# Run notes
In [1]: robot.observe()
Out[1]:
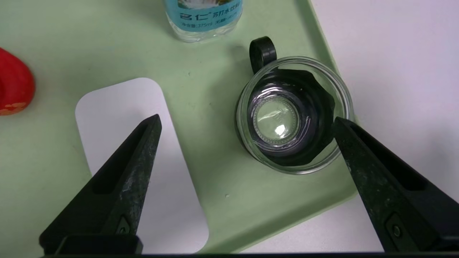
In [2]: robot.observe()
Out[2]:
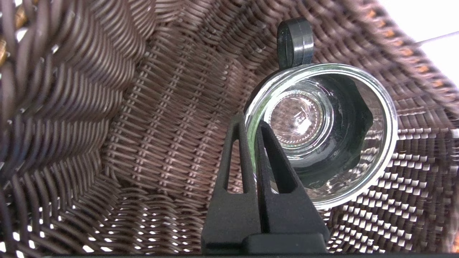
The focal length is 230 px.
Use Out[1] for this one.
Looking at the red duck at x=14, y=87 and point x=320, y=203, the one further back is point x=320, y=203.
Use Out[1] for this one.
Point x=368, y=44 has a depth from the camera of 21.3 centimeters.
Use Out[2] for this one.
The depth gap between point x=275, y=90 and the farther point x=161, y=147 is 3.1 centimeters.
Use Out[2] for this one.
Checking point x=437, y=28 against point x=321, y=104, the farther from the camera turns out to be point x=321, y=104.
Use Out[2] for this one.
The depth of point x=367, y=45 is 15.0 centimeters.
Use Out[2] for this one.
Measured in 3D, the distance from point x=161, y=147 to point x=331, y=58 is 14.6 centimeters.
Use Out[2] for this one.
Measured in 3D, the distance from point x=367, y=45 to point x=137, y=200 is 19.2 centimeters.
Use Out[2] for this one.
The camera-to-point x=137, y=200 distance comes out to 17.0 centimeters.
